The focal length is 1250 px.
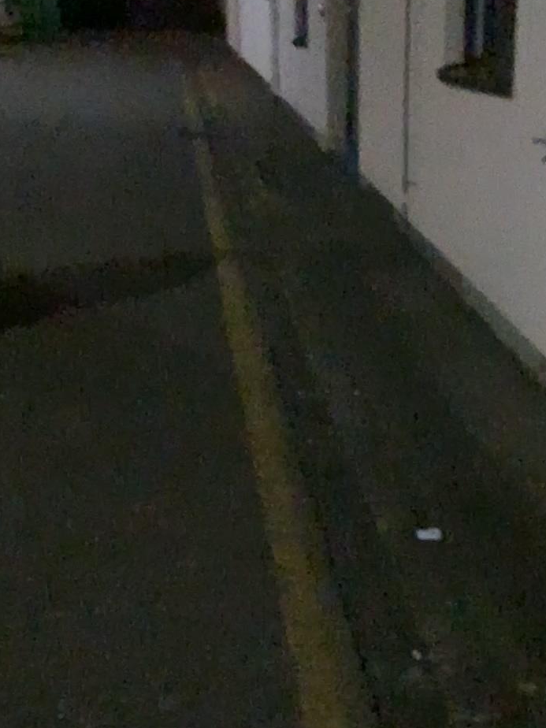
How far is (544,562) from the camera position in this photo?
2.97 m

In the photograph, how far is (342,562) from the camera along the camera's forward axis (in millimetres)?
3081

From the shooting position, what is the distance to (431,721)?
2416 millimetres

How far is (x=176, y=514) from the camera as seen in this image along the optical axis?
10.9ft

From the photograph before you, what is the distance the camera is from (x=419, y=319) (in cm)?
490

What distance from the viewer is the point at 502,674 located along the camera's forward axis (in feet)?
8.28

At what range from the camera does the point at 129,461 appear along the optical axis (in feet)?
12.1

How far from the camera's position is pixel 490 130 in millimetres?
4525

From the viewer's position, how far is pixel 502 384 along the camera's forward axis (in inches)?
164
